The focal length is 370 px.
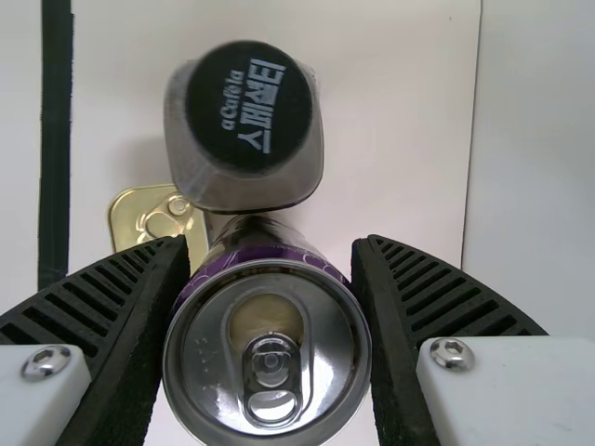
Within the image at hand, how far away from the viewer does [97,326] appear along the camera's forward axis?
0.078 metres

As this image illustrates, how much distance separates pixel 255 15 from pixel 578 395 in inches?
10.94

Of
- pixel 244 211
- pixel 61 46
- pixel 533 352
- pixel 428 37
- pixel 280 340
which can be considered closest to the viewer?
pixel 533 352

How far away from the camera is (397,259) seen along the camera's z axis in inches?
4.07

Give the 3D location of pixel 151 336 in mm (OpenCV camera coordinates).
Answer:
(-34, 26, 84)

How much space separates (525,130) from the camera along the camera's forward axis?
0.243 meters

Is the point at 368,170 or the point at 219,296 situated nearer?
the point at 219,296

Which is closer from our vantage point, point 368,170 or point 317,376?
point 317,376

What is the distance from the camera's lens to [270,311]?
0.095m

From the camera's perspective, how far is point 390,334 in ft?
0.251

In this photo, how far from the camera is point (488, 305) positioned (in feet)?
0.268

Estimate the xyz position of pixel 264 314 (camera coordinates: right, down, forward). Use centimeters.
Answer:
(-0.9, 2.4, 9.5)

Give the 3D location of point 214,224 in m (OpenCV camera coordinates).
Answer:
(-0.052, 0.001, 0.226)

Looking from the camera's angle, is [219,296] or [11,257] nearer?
[219,296]

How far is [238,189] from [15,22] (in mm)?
223

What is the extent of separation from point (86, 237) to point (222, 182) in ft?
0.554

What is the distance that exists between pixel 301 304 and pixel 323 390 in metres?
0.024

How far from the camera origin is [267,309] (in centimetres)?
9.5

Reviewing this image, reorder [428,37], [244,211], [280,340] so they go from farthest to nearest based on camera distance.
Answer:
[428,37] > [244,211] > [280,340]

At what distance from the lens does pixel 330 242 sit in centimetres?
28.0

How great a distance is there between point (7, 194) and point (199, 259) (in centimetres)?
14.5

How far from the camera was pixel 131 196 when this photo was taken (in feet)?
0.692

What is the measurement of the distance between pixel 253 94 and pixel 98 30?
20.6 centimetres
